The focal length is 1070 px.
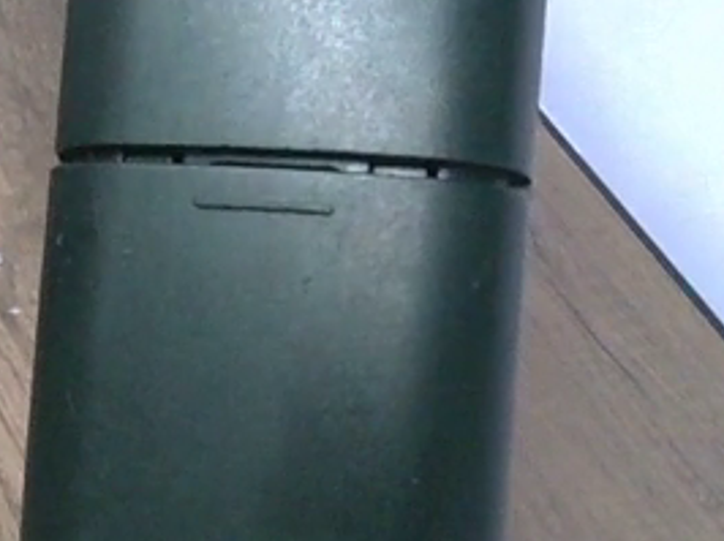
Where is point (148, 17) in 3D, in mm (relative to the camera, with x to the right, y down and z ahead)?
(-17, -20, 84)

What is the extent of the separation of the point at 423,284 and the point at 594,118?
0.606m

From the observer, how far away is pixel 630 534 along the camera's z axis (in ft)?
1.419

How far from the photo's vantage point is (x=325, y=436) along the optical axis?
7.9cm

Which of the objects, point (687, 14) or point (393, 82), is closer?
point (393, 82)

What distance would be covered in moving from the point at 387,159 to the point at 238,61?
0.55 inches

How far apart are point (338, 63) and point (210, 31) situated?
1.0cm

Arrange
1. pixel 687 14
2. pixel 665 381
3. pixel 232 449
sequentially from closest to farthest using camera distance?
pixel 232 449
pixel 665 381
pixel 687 14

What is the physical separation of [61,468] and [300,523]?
1.9 cm

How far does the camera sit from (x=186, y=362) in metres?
0.080

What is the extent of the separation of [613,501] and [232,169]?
1.282 ft

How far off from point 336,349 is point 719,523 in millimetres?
427

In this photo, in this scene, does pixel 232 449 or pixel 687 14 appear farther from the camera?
pixel 687 14

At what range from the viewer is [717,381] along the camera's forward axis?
0.538 metres

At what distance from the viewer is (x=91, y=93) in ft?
0.275

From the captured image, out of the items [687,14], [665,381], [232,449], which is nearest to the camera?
[232,449]

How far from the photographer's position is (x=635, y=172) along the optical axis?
64.9 centimetres

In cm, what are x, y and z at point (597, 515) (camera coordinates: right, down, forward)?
(9.4, 9.9, 43.1)

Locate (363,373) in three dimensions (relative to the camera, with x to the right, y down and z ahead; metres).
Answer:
(0.000, 0.008, 0.080)

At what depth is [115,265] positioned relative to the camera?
81mm

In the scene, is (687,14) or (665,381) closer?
(665,381)

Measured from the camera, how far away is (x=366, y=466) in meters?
0.079

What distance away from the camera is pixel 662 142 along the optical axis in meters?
0.634
